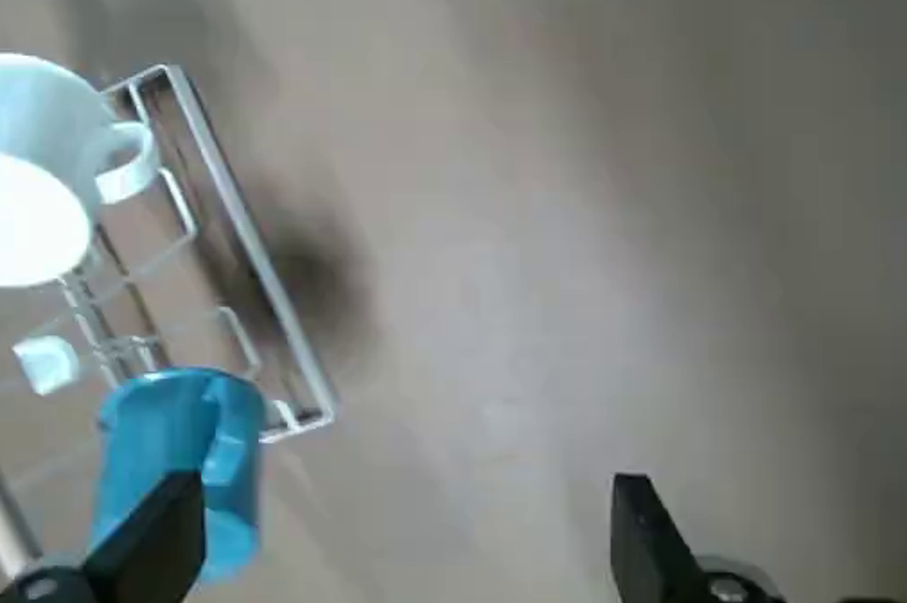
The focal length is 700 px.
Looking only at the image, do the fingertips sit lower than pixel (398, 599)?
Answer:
no
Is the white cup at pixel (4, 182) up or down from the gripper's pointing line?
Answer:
up
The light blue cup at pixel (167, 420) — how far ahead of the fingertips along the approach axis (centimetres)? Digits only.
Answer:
12.7
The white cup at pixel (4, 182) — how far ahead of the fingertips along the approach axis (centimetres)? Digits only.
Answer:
10.6
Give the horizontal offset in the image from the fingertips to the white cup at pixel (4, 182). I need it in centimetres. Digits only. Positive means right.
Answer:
-15.8
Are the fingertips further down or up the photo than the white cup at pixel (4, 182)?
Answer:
down
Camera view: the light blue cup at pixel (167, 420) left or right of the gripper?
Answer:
left
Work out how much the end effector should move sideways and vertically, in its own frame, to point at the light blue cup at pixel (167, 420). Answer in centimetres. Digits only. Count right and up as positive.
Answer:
-11.1, -3.3
